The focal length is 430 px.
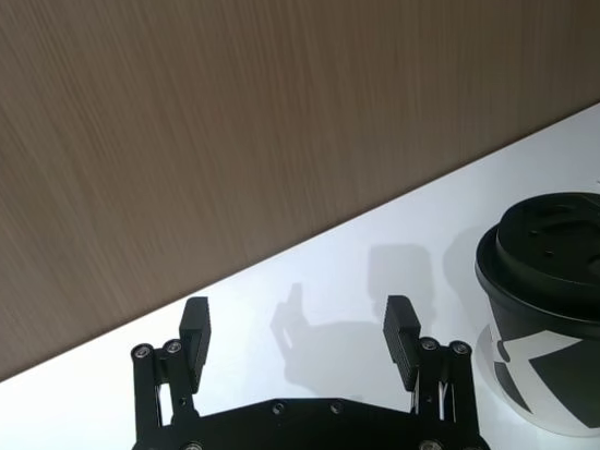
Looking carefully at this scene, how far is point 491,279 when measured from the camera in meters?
0.202

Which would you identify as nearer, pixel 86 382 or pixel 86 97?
pixel 86 97

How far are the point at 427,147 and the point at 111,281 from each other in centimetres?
34.9

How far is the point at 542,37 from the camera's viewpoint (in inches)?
19.59

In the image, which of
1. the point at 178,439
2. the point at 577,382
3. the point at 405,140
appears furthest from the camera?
the point at 405,140

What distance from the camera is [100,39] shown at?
0.287 meters

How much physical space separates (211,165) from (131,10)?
0.421 ft

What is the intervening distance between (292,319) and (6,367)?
0.239 m

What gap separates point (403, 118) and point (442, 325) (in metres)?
0.226

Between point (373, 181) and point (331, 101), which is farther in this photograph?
point (373, 181)

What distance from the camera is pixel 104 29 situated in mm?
286

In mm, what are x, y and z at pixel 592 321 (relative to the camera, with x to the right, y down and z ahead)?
(115, 38, 173)

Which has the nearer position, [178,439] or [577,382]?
[178,439]

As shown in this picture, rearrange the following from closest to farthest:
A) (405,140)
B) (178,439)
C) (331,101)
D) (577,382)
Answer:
(178,439) → (577,382) → (331,101) → (405,140)

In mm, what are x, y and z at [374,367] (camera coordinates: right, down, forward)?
(50, 96, 290)

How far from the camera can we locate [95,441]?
278 mm

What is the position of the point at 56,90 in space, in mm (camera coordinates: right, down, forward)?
(-167, -92, 285)

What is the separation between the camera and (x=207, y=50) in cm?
32.5

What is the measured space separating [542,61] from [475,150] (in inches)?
5.18

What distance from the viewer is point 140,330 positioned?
1.195 ft

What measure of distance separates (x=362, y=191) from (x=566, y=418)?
0.279 meters

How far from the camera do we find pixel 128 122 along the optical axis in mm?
316

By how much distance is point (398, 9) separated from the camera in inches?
15.43
